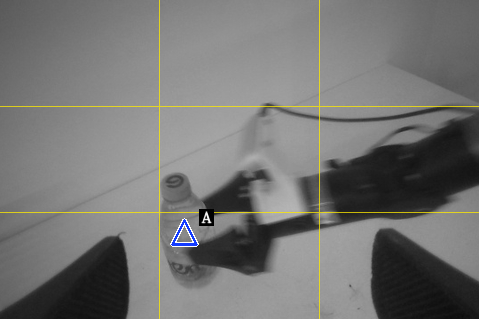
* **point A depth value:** 17.1 inches
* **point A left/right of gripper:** left
